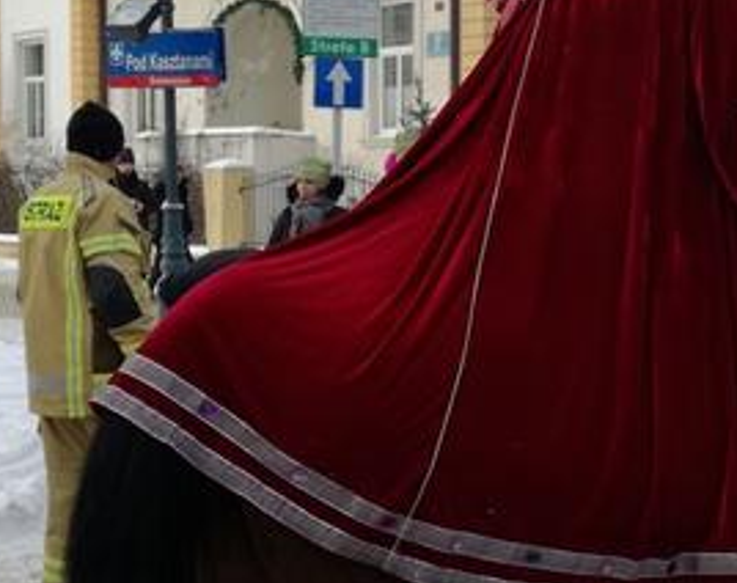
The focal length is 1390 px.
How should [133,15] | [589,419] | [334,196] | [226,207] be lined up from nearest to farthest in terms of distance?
[589,419], [334,196], [133,15], [226,207]

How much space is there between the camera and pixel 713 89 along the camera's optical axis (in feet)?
7.92

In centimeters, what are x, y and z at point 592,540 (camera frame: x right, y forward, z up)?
(38, 237, -42)

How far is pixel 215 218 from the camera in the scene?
69.7 feet

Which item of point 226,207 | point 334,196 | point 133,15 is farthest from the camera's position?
point 226,207

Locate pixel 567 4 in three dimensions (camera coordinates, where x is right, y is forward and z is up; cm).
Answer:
(37, 253, 53)

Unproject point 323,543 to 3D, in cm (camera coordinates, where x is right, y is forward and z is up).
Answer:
(-8, 237, -42)

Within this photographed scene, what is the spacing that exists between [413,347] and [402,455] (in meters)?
0.18

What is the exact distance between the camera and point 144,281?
5.46 meters

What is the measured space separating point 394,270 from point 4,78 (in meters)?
32.3

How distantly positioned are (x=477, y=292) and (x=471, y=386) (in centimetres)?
16

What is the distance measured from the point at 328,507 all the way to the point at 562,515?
1.30 ft

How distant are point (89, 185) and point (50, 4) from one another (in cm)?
2731

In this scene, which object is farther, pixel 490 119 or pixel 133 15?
pixel 133 15

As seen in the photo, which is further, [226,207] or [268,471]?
[226,207]

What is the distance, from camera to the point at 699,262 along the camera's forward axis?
2.43 meters

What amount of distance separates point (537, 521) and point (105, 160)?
3.56 m

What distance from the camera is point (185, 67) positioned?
10220 millimetres

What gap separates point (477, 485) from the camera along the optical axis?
2352 mm

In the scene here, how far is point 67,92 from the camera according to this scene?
3085 centimetres

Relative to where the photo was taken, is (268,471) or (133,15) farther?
(133,15)

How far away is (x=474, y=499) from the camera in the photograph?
2352 mm

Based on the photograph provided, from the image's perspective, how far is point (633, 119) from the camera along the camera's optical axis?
8.01ft
